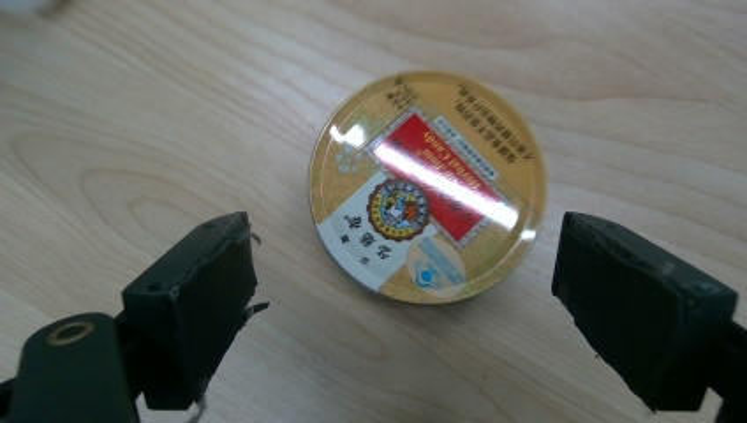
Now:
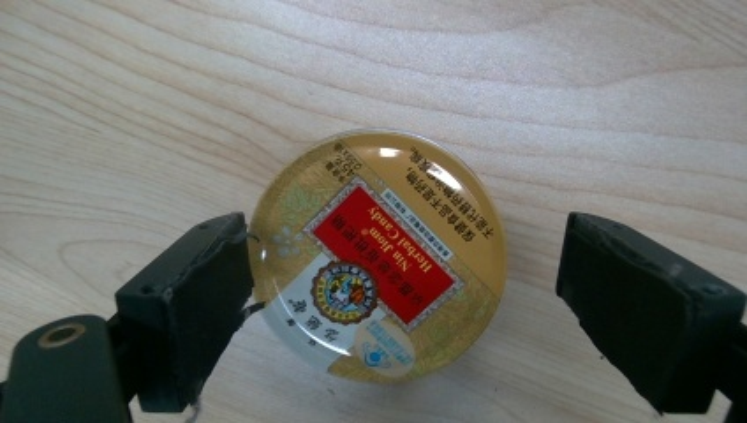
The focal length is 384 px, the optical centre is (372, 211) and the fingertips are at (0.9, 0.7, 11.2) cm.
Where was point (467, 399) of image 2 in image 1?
[455, 385]
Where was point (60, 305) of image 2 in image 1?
[62, 230]
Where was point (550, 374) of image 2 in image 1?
[540, 366]
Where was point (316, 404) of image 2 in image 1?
[295, 373]
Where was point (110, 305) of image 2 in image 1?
[113, 238]
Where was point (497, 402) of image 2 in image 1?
[485, 393]
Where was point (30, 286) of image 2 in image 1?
[40, 206]
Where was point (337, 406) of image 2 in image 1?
[315, 376]
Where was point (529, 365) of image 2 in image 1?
[519, 353]
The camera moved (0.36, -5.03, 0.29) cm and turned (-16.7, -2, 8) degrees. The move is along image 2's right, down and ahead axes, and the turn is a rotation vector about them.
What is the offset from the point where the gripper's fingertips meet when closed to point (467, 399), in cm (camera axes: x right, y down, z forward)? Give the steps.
Match in image 1: (455, 385)
Lens distortion: small
Corrected for the turn = (455, 385) rotated by (16.7, 2, -8) degrees = (477, 251)
Shift in y = 251 - 399 = -148 px
Pixels from centre = 251 - 211 = 40 px
Depth = (focal length * move down - pixels from centre * move ahead) / shift = (384 * (-5.03) - 40 * 0.29) / (-148) = (-1931.52 - 11.6) / (-148) = -1943.12 / (-148) = 13.1 cm
Right of the camera = (x - centre x) * depth / focal length = (467 - 372) * 13.1 / 384 = 3.2 cm
Down from the camera = (y - centre y) * depth / focal length = (399 - 211) * 13.1 / 384 = 6.4 cm
From the fingertips = (right, down, depth) - fingertips = (3.2, 6.4, 13.1) - (0.9, 0.7, 11.2) = (2.3, 5.7, 1.9) cm
If I closed now, would that point be between the fingertips? no
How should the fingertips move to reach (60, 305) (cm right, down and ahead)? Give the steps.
Match in image 1: (62, 230)
Lens distortion: small
Corrected for the turn = (62, 230) rotated by (16.7, 2, -8) degrees = (78, 160)
Shift in y = 160 - 305 = -145 px
Pixels from centre = 160 - 211 = -51 px
Depth = (focal length * move down - pixels from centre * move ahead) / shift = (384 * (-5.03) - (-51) * 0.29) / (-145) = (-1931.52 - (-14.79)) / (-145) = -1916.73 / (-145) = 13.2 cm
Right of the camera = (x - centre x) * depth / focal length = (60 - 372) * 13.2 / 384 = -10.7 cm
Down from the camera = (y - centre y) * depth / focal length = (305 - 211) * 13.2 / 384 = 3.2 cm
From the fingertips = (right, down, depth) - fingertips = (-10.7, 3.2, 13.2) - (0.9, 0.7, 11.2) = (-11.6, 2.5, 2.0) cm
If I closed now, would that point be between the fingertips? no
